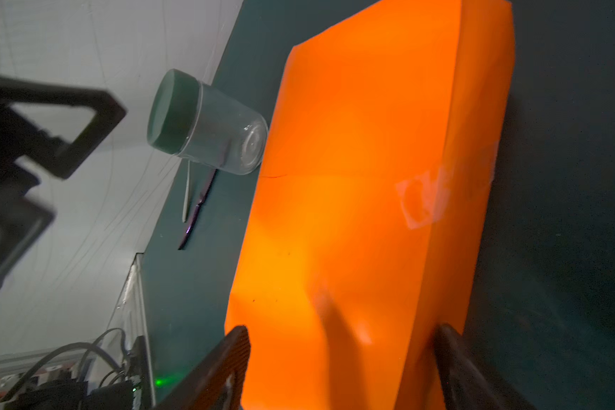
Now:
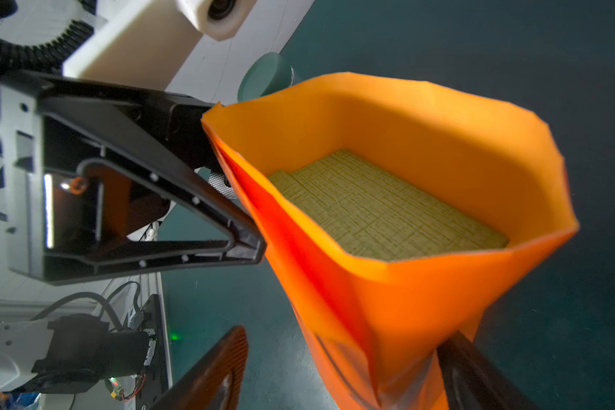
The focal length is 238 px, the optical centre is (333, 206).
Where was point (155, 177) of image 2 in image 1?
moved
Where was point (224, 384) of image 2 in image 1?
on the gripper
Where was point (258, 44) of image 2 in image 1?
[200, 44]
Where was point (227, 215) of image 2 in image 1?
moved
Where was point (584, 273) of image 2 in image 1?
[578, 354]
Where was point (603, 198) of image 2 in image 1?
[605, 233]
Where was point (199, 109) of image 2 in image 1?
moved
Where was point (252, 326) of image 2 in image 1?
hidden
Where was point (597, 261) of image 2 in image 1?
[597, 337]
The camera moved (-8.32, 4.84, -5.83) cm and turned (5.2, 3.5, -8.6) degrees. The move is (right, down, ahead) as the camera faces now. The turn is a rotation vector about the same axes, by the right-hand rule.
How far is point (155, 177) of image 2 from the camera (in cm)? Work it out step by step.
In image 1: it moved, so can't triangulate
Depth by eye ≈ 10.0 cm
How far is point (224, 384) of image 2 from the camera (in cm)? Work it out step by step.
In image 1: it moves with the camera, so can't triangulate
Depth by eye ≈ 8.6 cm
